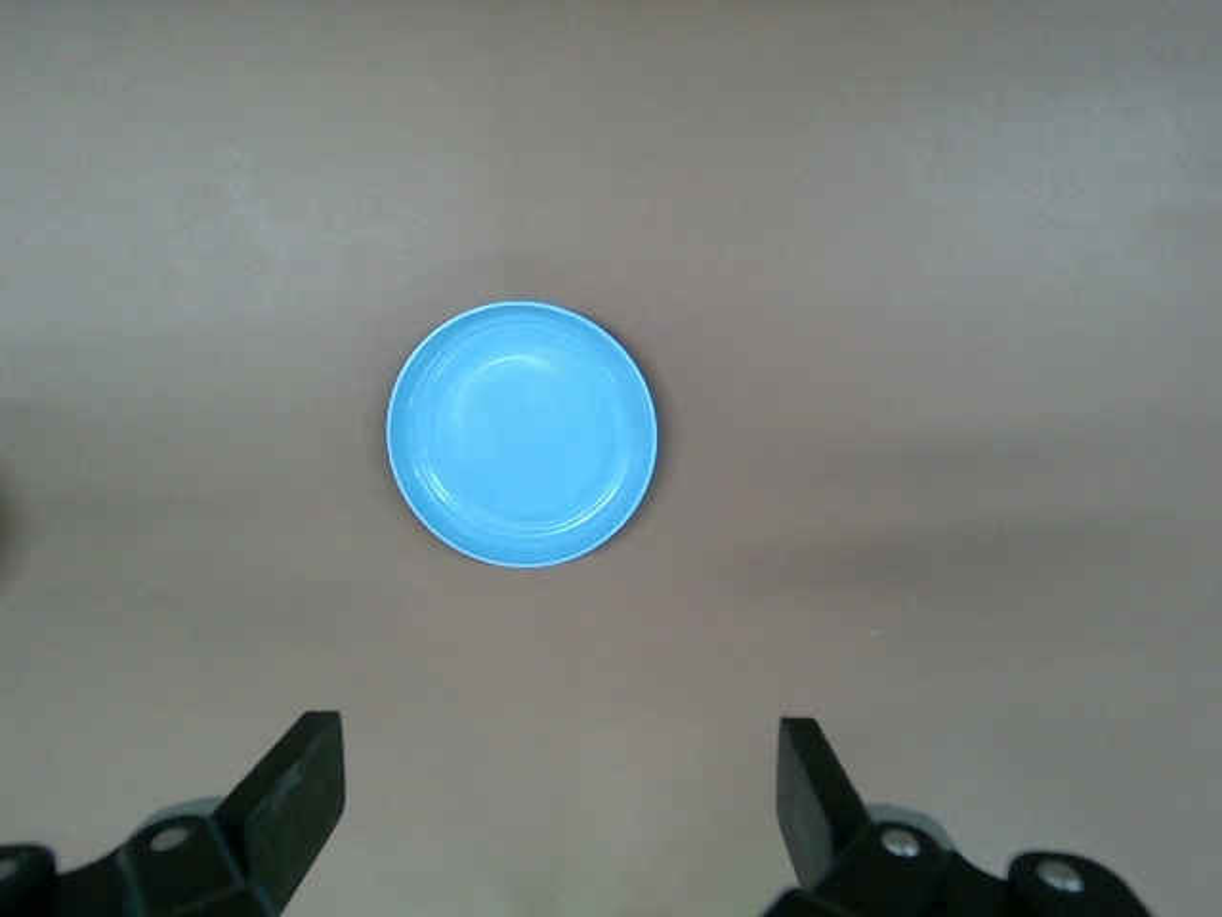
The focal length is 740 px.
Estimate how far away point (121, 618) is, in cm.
60.4
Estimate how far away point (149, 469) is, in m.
0.578
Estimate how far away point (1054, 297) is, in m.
0.543
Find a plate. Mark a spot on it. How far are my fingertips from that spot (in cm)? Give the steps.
Where the fingertips would meet: at (567, 730), depth ≈ 16.4 cm
Plate: at (520, 419), depth ≈ 56.2 cm
Ahead = object depth - fingertip depth = 56.2 - 16.4 = 39.8 cm
Right of the fingertips ≈ -6.2 cm
Down from the fingertips ≈ -9.2 cm
Distance = √(ahead² + right² + down²) = √(39.8² + (-6.2)² + (-9.2)²) = 41.3 cm
